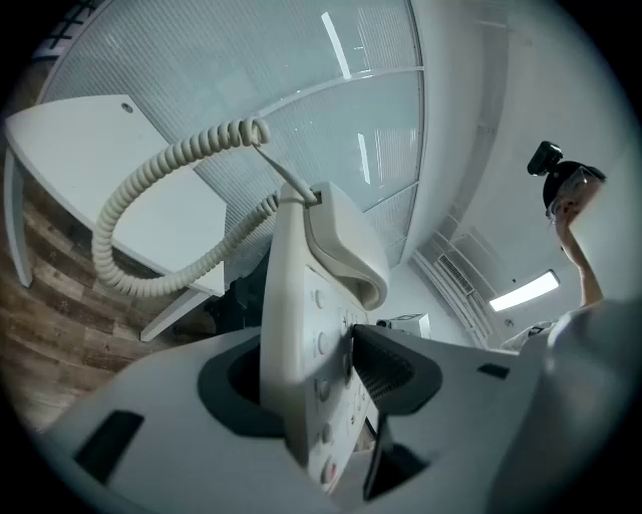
Input: Is the camera more than 500cm away from the spot at pixel (x=438, y=282)?
Output: no
Input: Estimate how far from the lens the spot at pixel (x=441, y=235) is. Measure in centimetres.
Output: 233cm
Input: What's the distance from my viewpoint to the spot at pixel (x=460, y=210) in centimetres?
Output: 195cm
Input: Check which of the spot at pixel (x=450, y=336) and the spot at pixel (x=240, y=250) is farther from the camera.
Output: the spot at pixel (x=450, y=336)
Input: distance from camera to the spot at pixel (x=435, y=139) in centimetres?
Output: 94cm
Input: Say whether the spot at pixel (x=231, y=268) is located less than 190cm from the camera that shot this.
Output: yes
Input: Please give distance of the spot at pixel (x=460, y=210) from the spot at pixel (x=435, y=139). Measure in centimetres.
Output: 168cm
